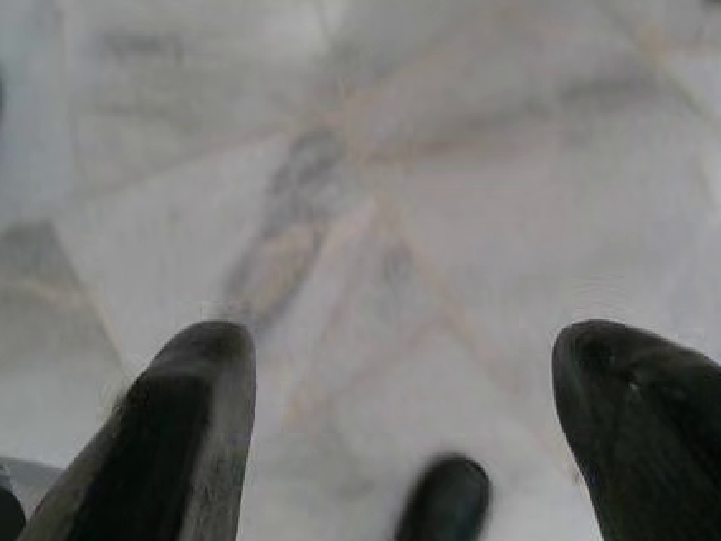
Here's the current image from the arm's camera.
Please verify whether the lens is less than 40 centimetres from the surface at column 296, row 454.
No
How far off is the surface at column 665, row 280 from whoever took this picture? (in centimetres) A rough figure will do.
~64 centimetres
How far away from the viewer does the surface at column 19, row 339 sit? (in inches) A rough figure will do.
~28 inches
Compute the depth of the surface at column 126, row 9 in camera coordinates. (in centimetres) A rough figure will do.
~75 centimetres
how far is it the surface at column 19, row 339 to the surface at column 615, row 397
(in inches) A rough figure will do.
~30 inches
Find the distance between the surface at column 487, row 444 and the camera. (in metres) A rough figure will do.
~0.63 metres
